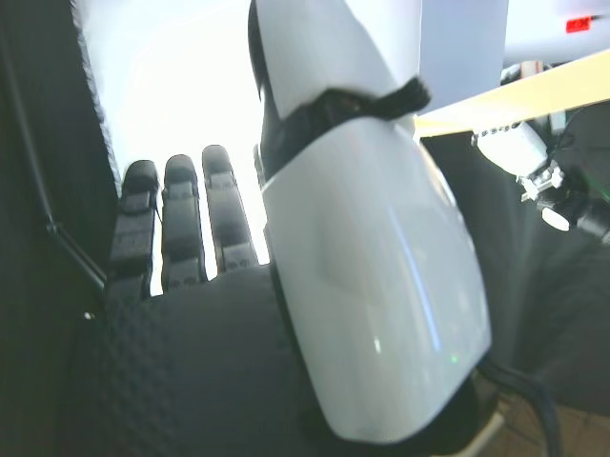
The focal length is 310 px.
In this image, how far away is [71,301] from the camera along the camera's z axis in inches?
13.54

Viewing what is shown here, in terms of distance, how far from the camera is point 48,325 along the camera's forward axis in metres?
0.318

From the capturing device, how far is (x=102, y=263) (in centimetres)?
36.4

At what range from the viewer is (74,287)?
0.348m

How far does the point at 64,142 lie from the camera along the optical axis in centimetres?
32.0
